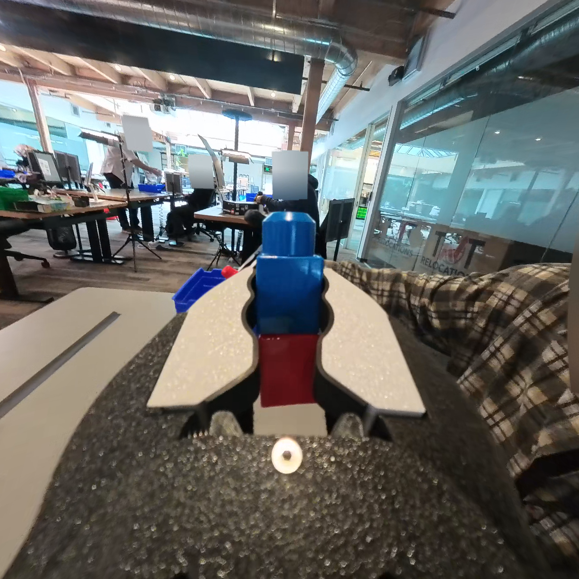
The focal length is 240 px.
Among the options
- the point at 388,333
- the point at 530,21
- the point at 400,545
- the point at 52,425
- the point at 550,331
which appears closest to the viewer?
the point at 400,545

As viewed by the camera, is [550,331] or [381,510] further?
[550,331]

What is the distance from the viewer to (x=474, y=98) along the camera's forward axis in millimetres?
2293

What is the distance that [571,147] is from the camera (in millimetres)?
1563

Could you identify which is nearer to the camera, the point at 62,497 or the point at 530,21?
the point at 62,497

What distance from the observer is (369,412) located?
0.206 feet

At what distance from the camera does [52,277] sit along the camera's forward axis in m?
2.372

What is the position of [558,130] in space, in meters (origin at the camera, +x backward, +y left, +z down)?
(-1.632, -1.808, -1.067)

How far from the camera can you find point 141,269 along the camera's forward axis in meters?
2.845

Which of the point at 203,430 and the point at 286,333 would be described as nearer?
the point at 203,430

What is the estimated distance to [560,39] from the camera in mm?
1648

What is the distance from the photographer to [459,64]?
2.355 metres

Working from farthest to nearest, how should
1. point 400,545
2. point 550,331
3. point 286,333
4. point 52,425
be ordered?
point 52,425 > point 550,331 > point 286,333 > point 400,545

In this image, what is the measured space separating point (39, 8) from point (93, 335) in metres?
5.266

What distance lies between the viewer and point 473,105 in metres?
2.300

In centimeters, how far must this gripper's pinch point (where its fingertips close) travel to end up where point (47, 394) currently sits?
46.8

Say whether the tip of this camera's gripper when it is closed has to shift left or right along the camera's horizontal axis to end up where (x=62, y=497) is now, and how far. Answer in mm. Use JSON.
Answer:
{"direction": "left", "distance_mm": 43}

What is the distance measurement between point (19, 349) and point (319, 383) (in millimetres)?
643

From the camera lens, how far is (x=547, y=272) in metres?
0.329

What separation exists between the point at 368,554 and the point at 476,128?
3.198 m

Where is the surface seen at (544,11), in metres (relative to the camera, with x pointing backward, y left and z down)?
(-1.647, -1.729, -1.888)

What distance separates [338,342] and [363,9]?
4554 mm

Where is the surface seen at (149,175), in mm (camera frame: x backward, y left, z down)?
(-4092, 2365, -1923)

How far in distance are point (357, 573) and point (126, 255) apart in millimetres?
3860

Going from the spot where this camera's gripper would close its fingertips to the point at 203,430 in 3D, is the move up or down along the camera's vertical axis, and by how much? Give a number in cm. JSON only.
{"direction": "down", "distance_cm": 4.8}

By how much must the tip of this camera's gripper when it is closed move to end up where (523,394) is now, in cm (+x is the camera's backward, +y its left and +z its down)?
(-16.0, -29.3, 14.1)

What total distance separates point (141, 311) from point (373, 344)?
2.251 ft
